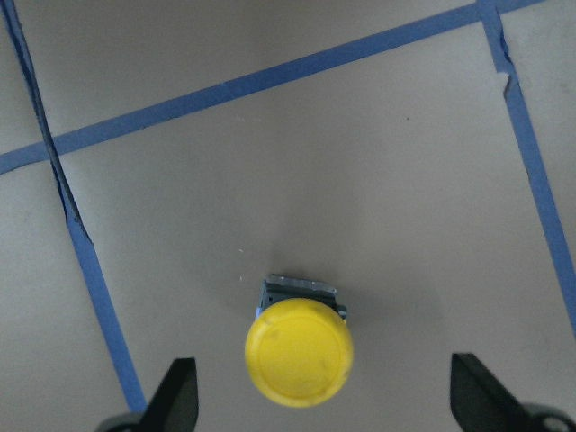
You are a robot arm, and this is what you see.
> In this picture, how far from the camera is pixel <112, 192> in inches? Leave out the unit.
8.7
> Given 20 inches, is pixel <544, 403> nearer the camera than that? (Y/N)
Y
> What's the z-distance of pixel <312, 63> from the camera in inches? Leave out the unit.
8.7
